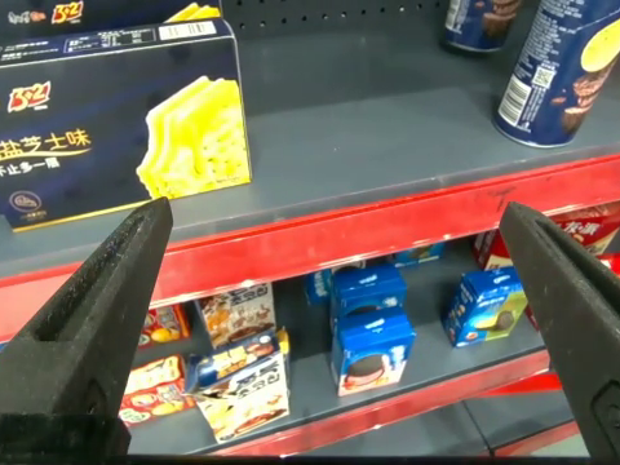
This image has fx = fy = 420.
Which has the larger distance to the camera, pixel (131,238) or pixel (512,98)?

Pixel (512,98).

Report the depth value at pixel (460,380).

About 0.615 m.

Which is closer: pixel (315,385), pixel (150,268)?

Pixel (150,268).

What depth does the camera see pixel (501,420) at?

About 0.929 m.

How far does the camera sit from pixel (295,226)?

About 0.278 m.

